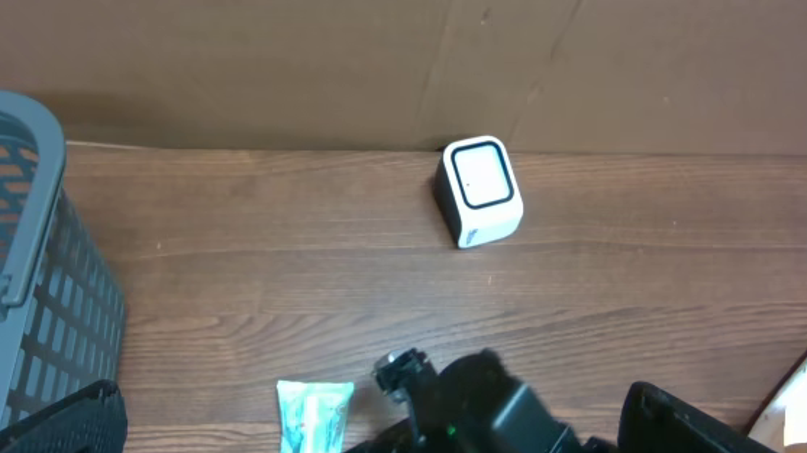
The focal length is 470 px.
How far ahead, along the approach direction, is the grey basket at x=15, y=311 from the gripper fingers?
roughly 17.4 centimetres

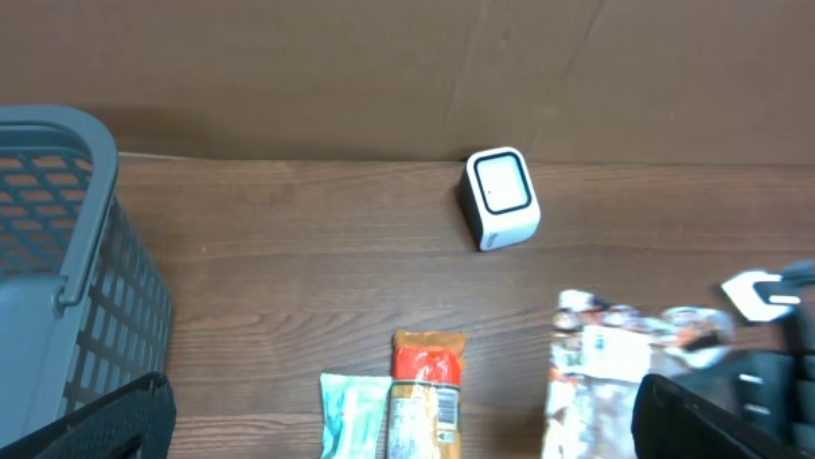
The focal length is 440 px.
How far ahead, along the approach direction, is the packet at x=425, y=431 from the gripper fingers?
roughly 28.3 centimetres

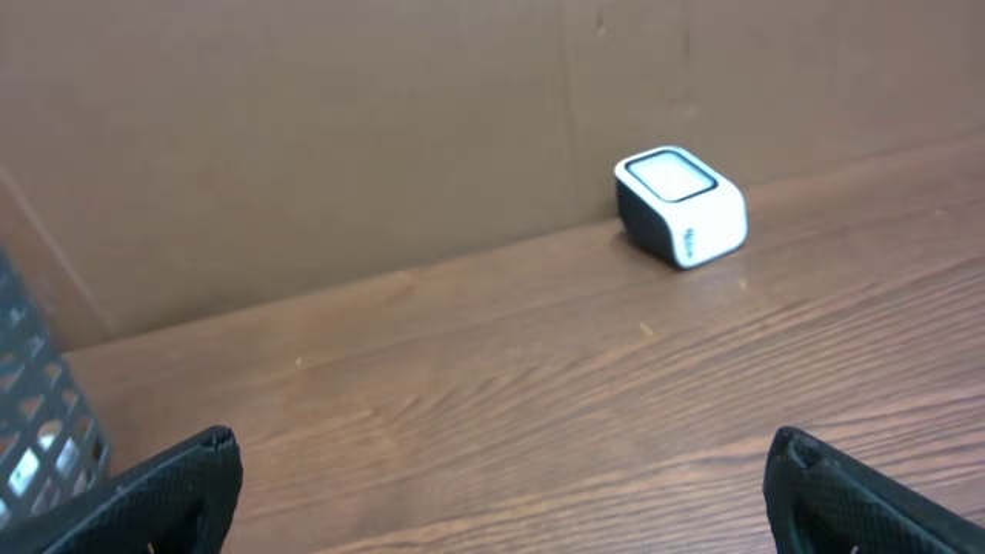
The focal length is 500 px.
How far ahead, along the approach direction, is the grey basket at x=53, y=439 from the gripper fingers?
roughly 16.4 centimetres

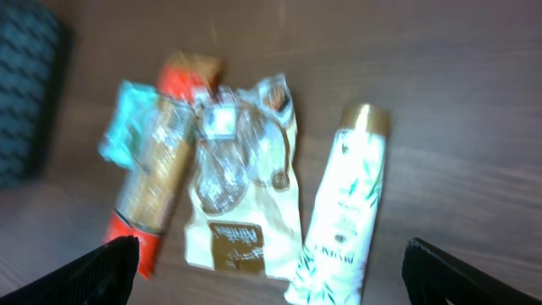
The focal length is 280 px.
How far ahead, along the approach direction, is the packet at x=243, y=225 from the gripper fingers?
roughly 18.6 centimetres

